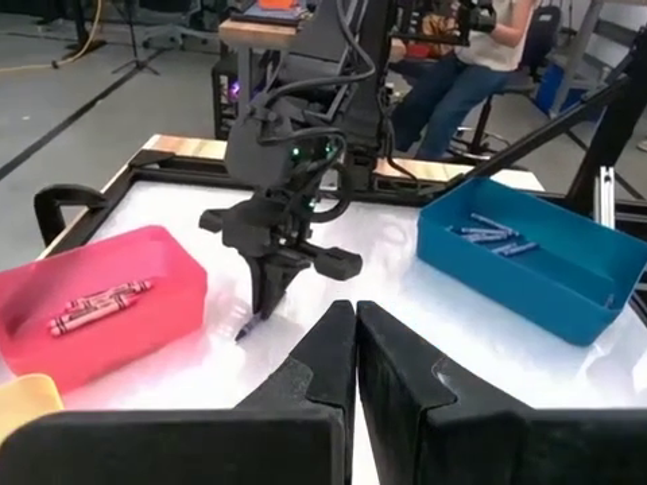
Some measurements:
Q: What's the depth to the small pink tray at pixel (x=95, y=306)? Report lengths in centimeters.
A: ~45.9 centimeters
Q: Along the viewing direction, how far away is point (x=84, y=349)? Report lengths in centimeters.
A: ~38.5 centimeters
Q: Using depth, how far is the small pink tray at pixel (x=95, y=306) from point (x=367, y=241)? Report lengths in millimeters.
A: ~376 millimeters
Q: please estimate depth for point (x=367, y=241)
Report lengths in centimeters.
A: ~65.9 centimeters
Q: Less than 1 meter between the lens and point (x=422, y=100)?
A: no
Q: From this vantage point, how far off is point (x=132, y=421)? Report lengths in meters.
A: ~0.035 meters
